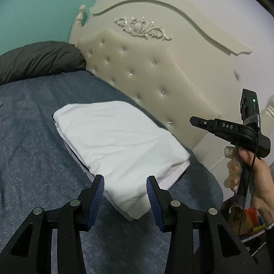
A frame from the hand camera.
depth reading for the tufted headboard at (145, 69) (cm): 53.4
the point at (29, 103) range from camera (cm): 40.7
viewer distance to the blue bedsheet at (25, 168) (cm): 24.5
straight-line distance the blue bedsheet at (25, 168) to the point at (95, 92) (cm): 49.6
